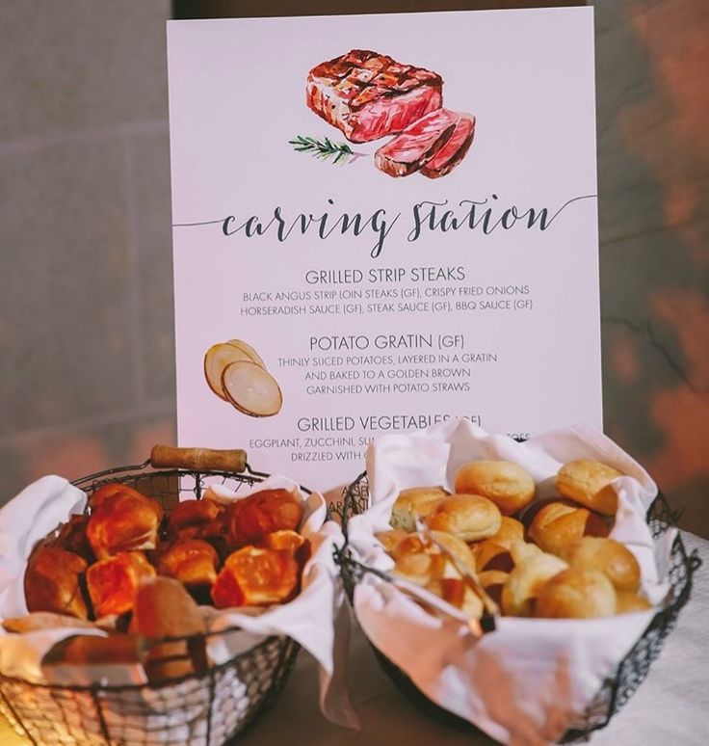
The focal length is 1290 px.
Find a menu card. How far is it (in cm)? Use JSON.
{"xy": [383, 231], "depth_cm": 100.3}
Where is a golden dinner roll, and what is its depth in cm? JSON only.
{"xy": [497, 484], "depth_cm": 88.3}
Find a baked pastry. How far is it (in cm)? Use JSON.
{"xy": [170, 622], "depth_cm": 74.3}
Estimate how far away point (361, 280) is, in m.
1.007
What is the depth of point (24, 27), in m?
1.163
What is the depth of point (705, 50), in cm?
121.5
